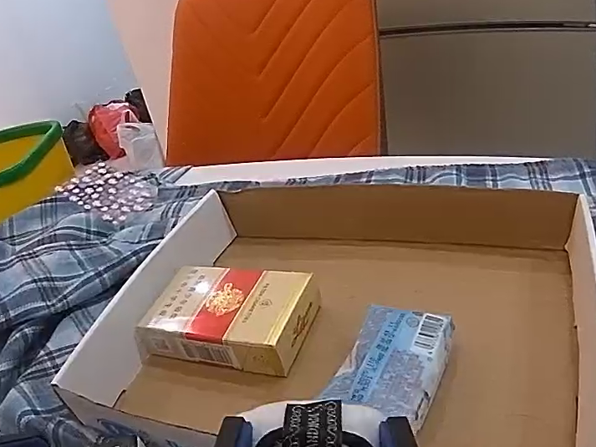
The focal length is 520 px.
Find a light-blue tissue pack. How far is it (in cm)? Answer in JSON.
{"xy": [395, 358], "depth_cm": 21.8}
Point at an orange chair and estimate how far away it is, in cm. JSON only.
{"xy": [274, 62], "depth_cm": 59.8}
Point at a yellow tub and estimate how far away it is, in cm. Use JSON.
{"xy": [7, 183], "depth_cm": 39.4}
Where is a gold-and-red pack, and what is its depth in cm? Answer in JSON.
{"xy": [232, 321], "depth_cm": 26.0}
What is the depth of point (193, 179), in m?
0.47
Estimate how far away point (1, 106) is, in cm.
234.5
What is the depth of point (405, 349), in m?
0.22
